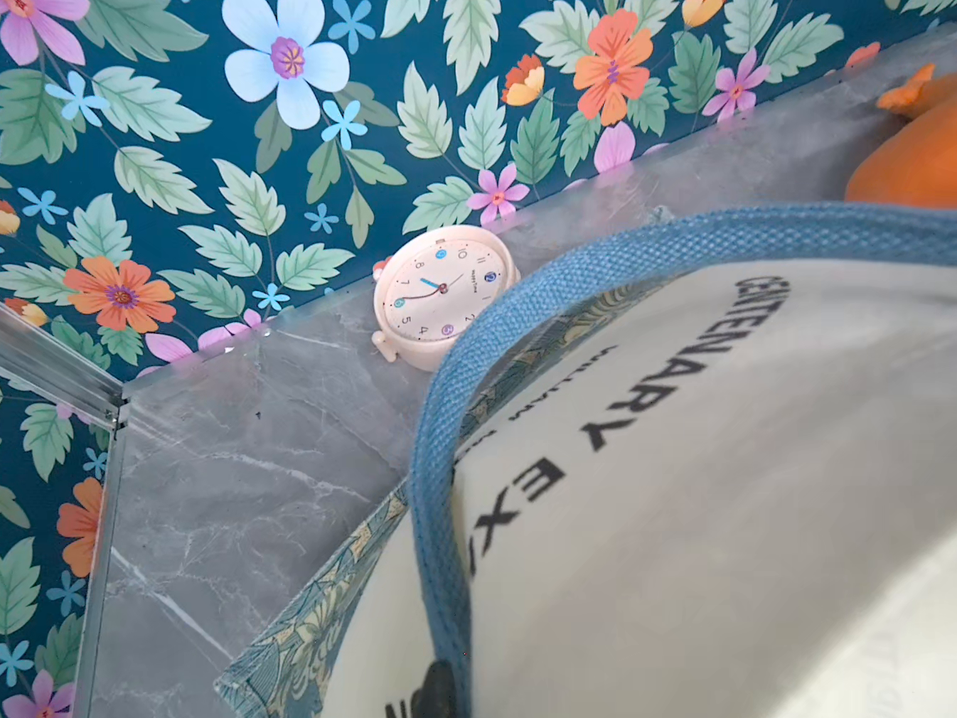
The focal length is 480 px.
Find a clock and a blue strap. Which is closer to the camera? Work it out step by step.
Clock: at (453, 271), depth ≈ 41.9 cm
Blue strap: at (613, 256), depth ≈ 12.8 cm
Comparison: 12.8 < 41.9
Answer: blue strap
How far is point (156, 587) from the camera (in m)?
0.395
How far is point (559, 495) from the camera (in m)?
0.087
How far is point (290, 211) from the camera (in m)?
0.439
